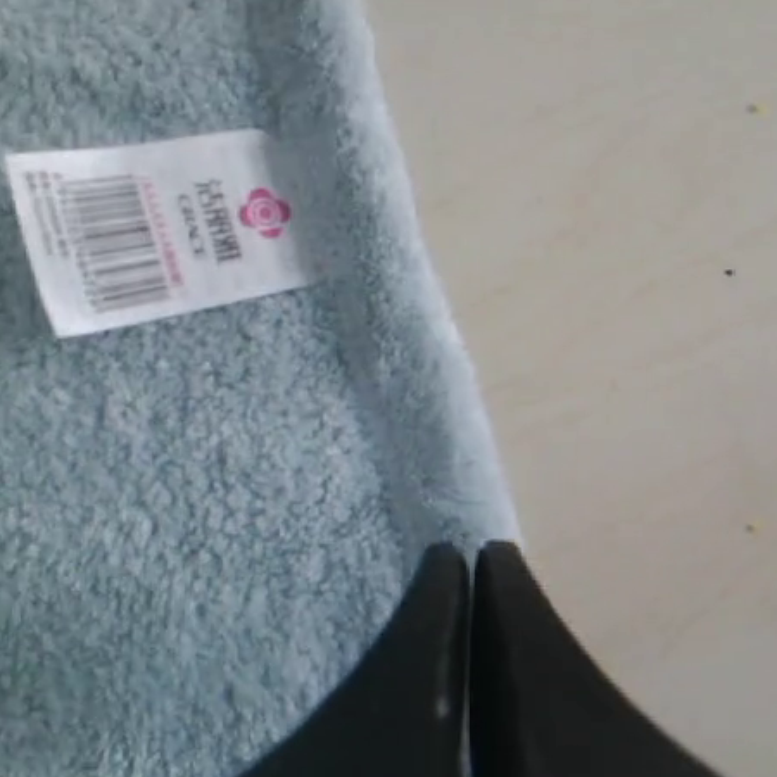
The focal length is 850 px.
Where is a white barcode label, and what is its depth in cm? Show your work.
Pixel: (157, 228)
Endpoints: (26, 250), (282, 193)
Apparent size = √((282 − 26)² + (250 − 193)²) = 262 px
True size ≈ 4.7 cm
Distance from the camera = focal length × true size ÷ apparent size = 850 × 4.7 ÷ 262 = 15.2 cm
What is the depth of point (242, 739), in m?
0.16
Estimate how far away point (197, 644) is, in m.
0.16
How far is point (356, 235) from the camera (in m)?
0.16
